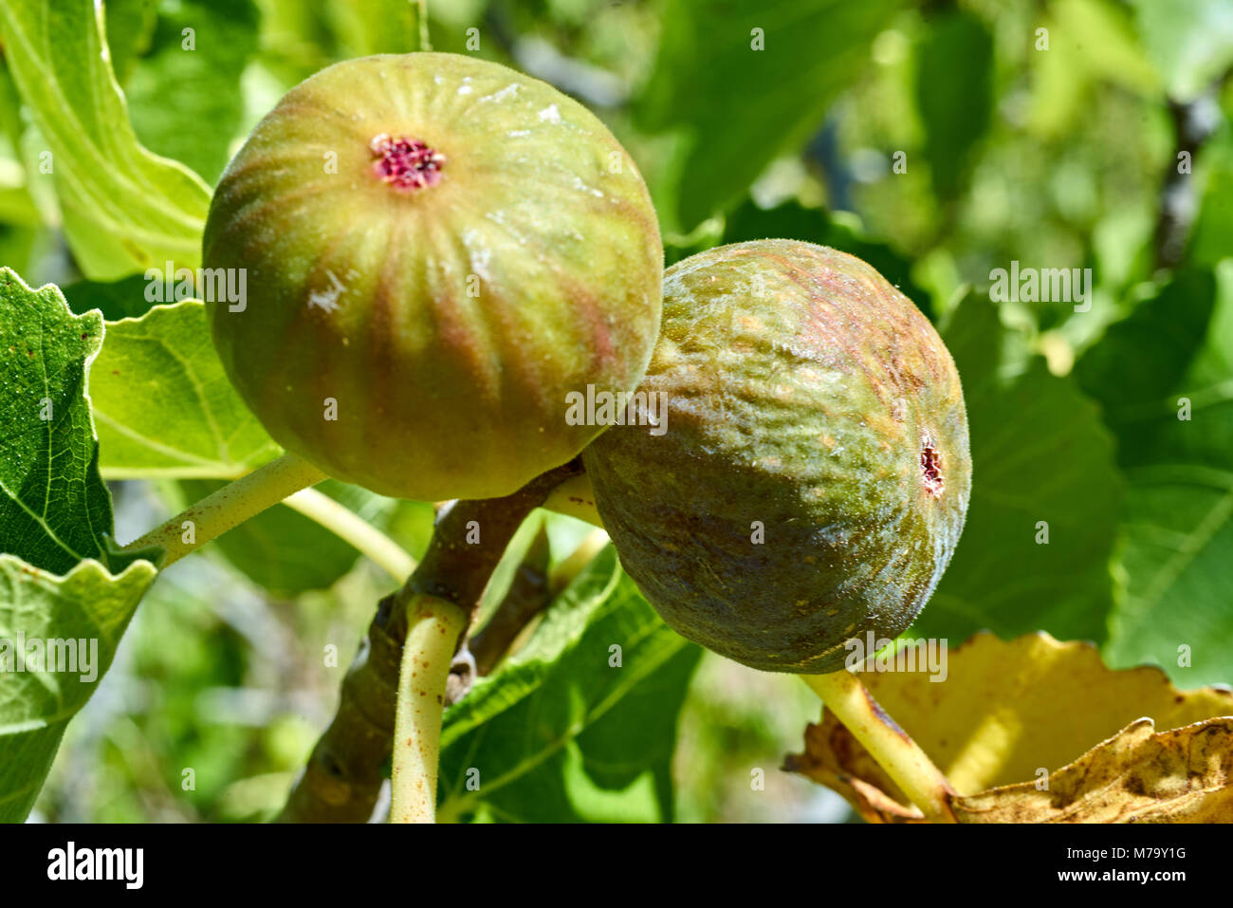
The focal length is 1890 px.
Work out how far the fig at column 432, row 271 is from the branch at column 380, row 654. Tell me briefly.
About 0.071 m, straight-line.
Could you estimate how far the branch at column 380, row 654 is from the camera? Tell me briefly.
The camera is 0.236 m from the branch at column 380, row 654.
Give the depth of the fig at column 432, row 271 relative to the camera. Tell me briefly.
0.181 m from the camera.
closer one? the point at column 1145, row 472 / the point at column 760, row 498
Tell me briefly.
That would be the point at column 760, row 498.
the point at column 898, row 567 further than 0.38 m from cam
no
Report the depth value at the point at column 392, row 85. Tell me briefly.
Its depth is about 0.190 m.
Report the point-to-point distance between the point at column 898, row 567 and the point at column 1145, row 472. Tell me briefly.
Approximately 0.130 m.
